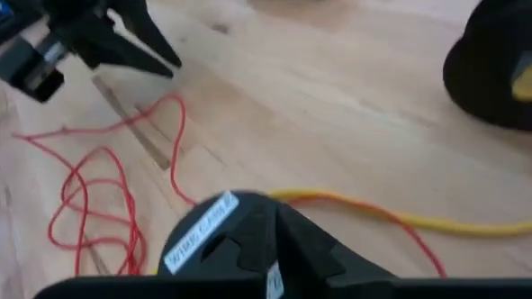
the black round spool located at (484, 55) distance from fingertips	120 mm
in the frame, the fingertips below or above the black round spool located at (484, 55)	below
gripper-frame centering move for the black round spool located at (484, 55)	right: 98 mm / up: 56 mm
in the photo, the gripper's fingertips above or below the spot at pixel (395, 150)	below
